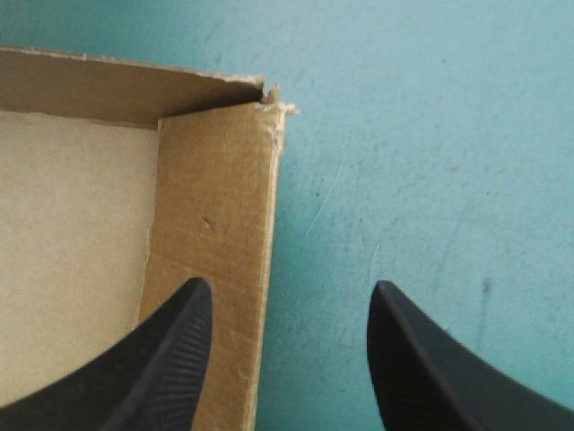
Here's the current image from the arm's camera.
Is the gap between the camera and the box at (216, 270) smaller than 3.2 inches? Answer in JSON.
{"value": false}

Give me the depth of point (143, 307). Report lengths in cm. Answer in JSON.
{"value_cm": 26.2}

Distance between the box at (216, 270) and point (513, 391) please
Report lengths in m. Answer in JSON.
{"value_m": 0.139}

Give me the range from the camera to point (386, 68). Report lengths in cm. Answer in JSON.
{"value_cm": 28.2}

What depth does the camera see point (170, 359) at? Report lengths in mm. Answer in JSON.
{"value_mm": 84}

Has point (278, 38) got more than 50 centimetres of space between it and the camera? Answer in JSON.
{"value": false}

